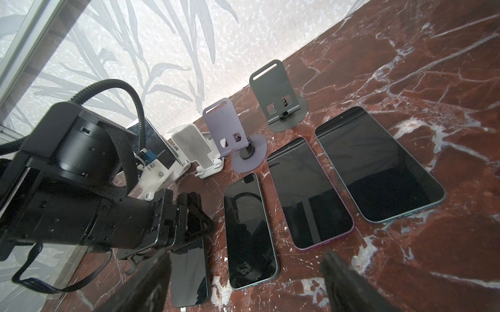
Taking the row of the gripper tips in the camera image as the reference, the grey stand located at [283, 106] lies above it.
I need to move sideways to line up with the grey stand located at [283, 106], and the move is 7.3 cm to the right.
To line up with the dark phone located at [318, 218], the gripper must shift right.
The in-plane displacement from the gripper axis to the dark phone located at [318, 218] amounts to 9.1 cm to the right and 6.6 cm down.
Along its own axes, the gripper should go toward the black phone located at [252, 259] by 1.4 cm to the right and 12.6 cm down.
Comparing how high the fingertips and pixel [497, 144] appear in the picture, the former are lower.
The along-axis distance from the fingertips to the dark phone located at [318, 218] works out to 9.3 cm.
